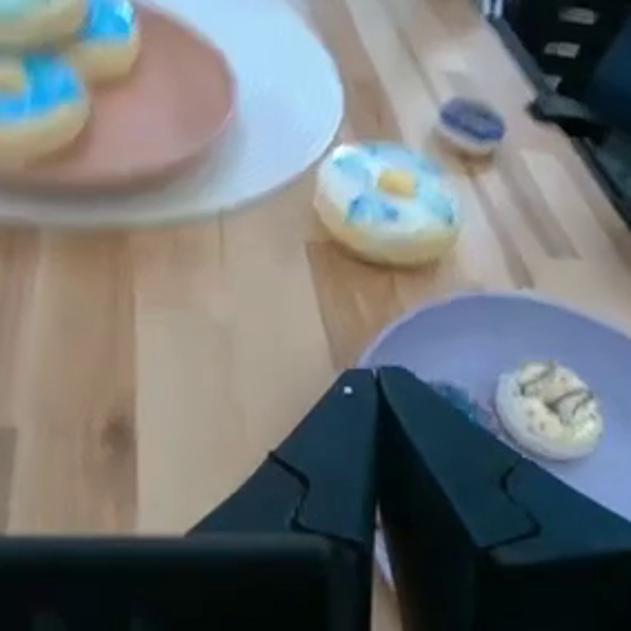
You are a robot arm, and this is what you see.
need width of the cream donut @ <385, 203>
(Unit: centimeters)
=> 7.7 cm
